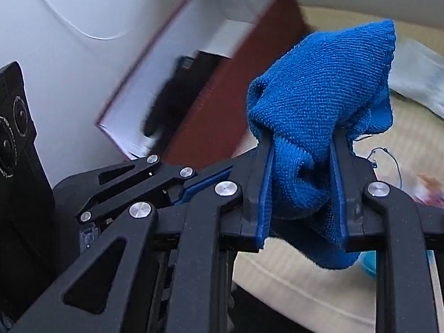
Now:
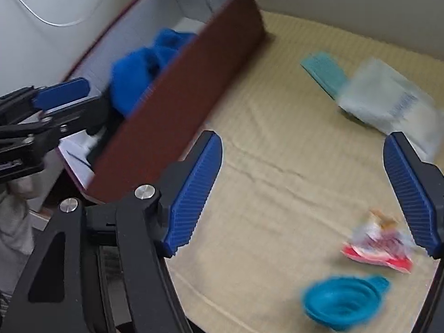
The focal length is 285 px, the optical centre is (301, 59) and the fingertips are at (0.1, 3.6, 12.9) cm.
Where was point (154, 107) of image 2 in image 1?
[209, 108]
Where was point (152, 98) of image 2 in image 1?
[207, 100]
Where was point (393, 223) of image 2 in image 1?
[438, 184]
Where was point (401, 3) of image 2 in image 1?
out of view
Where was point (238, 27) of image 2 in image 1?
[281, 24]
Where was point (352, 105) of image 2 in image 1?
[392, 82]
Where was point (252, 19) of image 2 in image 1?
[293, 15]
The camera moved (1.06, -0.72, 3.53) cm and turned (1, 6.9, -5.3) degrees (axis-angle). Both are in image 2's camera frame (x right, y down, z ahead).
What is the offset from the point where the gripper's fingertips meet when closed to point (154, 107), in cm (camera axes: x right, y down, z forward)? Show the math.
In image 1: (209, 108)
Lens distortion: too large to triangulate
Depth by eye ≈ 25.4 cm
Right of the camera ≈ -14.6 cm
Down from the camera ≈ 4.7 cm
Offset = (right, down, depth) - fingertips = (-14.6, 4.7, 25.4) - (0.1, 3.6, 12.9) = (-14.7, 1.1, 12.5) cm
Between the fingers? no
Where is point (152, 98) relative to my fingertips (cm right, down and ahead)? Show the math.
In image 1: (207, 100)
Lens distortion: too large to triangulate
Depth by eye ≈ 24.9 cm
Right of the camera ≈ -14.4 cm
Down from the camera ≈ 3.7 cm
Offset = (right, down, depth) - fingertips = (-14.4, 3.7, 24.9) - (0.1, 3.6, 12.9) = (-14.5, 0.1, 12.0) cm
Between the fingers? no
